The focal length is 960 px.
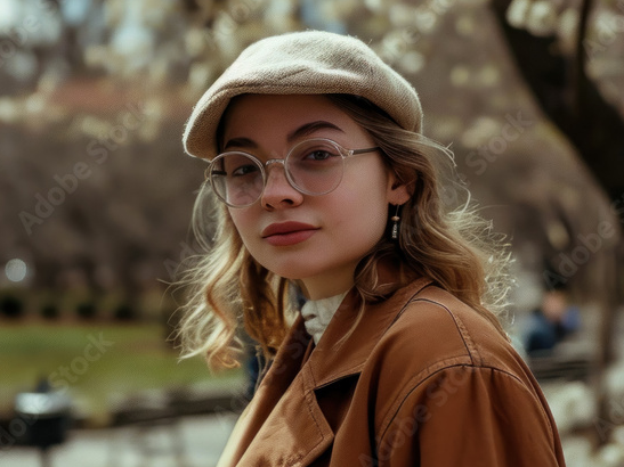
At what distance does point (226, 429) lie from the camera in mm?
11677

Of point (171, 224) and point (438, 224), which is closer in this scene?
point (438, 224)

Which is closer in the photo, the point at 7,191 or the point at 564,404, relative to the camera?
the point at 564,404

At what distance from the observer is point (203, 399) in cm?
1211

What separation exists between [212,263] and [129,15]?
16.2ft

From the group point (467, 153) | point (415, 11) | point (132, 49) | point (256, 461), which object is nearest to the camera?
point (256, 461)

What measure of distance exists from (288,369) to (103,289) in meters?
26.3

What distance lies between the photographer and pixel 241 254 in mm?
2427

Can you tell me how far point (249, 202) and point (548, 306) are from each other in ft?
48.5

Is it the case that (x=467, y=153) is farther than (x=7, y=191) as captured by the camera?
No

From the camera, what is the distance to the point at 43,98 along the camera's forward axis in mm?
9156

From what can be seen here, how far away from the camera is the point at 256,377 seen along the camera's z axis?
2647 millimetres

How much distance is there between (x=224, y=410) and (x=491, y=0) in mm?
7852

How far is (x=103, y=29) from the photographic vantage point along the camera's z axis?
17.4m

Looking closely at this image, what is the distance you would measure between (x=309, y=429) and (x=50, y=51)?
20453 mm

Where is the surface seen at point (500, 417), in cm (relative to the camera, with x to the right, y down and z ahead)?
(31, 30, 160)

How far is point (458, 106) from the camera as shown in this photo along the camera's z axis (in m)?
13.4

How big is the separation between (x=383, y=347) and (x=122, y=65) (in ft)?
21.9

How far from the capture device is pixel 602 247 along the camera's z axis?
11.0 metres

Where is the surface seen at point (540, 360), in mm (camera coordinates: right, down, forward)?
(2996, 1670, 12627)

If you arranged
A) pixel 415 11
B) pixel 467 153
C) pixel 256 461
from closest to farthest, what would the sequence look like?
pixel 256 461 < pixel 415 11 < pixel 467 153

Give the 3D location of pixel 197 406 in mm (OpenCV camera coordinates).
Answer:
(-1403, 2127, 11962)

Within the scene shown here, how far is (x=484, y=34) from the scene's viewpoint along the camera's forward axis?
1178 cm
